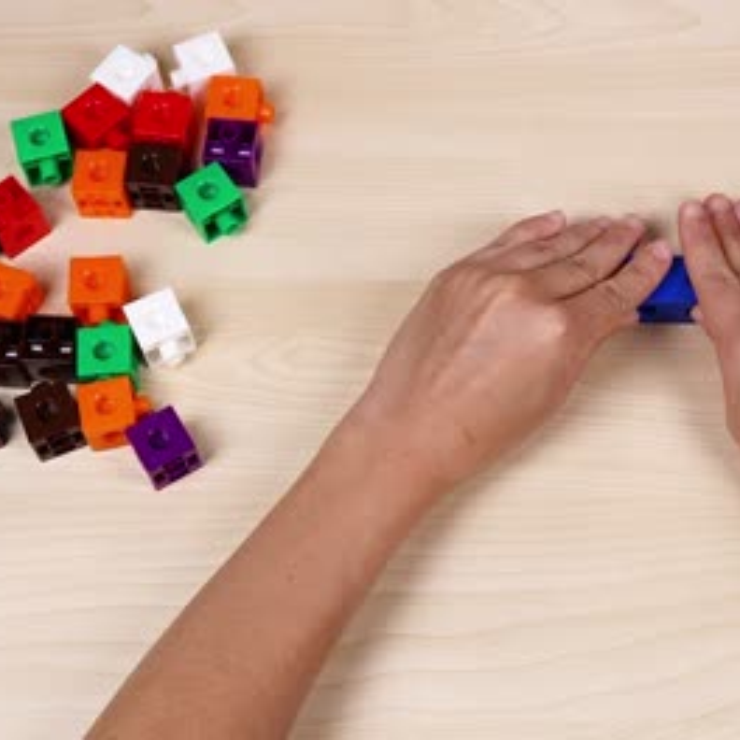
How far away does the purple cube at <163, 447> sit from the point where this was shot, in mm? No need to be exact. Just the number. 518
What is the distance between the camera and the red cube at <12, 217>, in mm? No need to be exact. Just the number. 556
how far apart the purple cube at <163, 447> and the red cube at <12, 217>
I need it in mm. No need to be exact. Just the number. 95
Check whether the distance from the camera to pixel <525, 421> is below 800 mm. Yes.
